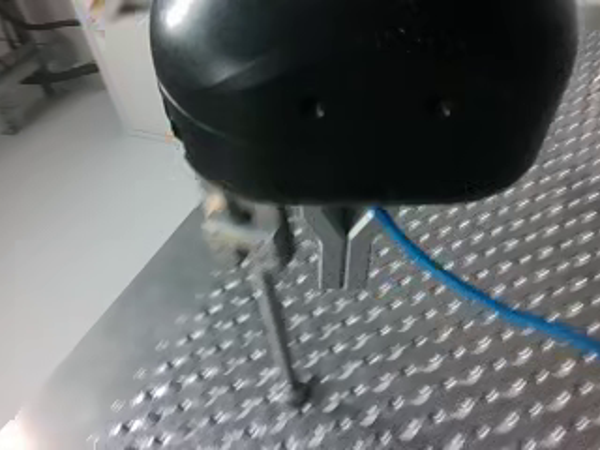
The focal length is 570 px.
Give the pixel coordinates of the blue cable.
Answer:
(497, 306)

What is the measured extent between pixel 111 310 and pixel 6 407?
989mm

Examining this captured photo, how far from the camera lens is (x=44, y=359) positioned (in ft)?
4.035

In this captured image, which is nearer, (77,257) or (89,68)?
(77,257)

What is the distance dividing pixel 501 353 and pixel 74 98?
2.058 m

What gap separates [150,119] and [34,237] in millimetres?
489

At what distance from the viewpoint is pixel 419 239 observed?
0.365 metres

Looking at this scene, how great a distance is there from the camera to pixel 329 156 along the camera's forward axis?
8.6cm

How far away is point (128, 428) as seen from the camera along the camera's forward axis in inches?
11.28

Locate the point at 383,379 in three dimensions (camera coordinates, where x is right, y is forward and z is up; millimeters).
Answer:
(43, 290, -79)

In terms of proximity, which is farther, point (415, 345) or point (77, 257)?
point (77, 257)

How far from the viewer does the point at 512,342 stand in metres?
0.298

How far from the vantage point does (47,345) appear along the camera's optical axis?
125.3 cm

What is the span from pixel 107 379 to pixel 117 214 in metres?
1.300

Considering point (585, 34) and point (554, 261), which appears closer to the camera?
point (554, 261)

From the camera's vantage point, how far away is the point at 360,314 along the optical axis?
32.4 centimetres

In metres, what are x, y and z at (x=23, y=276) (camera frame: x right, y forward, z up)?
(-0.688, 1.418, -0.129)

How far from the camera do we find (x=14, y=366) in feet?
4.018
